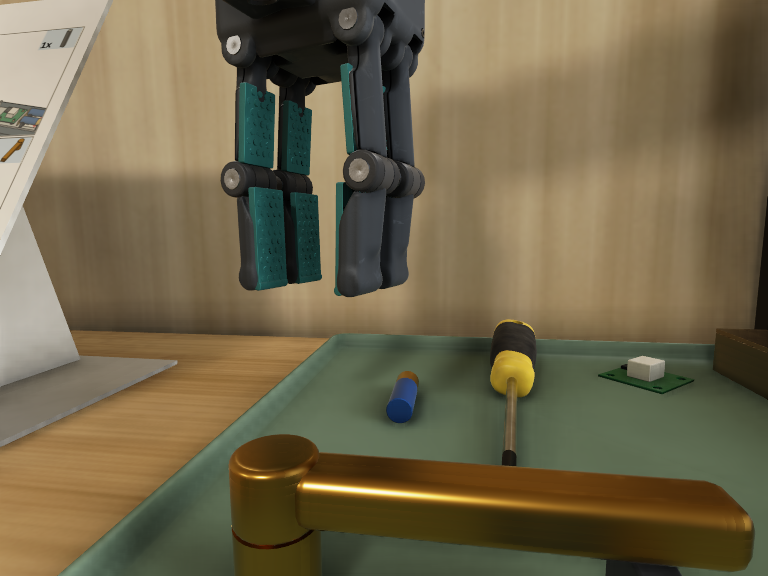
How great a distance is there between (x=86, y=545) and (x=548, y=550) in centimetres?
15.6

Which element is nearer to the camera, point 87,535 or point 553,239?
point 87,535

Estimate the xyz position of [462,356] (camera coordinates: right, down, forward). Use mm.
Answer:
(65, 57, 380)

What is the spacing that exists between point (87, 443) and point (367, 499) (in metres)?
0.198

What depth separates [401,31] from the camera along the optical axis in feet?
0.621

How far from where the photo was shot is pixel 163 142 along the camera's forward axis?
0.484 meters

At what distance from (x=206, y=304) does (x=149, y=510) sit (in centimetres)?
36.4

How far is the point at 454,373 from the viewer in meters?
0.336

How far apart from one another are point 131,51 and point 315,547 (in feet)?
1.749

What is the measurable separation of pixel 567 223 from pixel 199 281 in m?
0.384

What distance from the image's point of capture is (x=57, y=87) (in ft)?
0.895

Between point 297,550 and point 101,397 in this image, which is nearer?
point 297,550

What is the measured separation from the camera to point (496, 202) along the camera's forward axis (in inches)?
17.34

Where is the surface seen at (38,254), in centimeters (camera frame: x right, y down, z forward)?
(-25.9, -2.5, 34.3)

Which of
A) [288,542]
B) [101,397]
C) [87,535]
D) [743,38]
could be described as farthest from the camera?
[743,38]

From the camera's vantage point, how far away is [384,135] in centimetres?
18.2

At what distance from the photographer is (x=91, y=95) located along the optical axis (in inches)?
19.26

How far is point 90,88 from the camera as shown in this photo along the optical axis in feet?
1.602

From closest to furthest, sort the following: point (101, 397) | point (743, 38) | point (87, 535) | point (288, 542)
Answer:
point (288, 542) < point (87, 535) < point (101, 397) < point (743, 38)

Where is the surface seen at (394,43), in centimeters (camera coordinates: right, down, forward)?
(0.4, -10.4, 19.4)

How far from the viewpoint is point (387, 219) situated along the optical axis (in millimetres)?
207

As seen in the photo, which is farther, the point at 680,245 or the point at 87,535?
the point at 680,245

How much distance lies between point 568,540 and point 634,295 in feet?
1.258
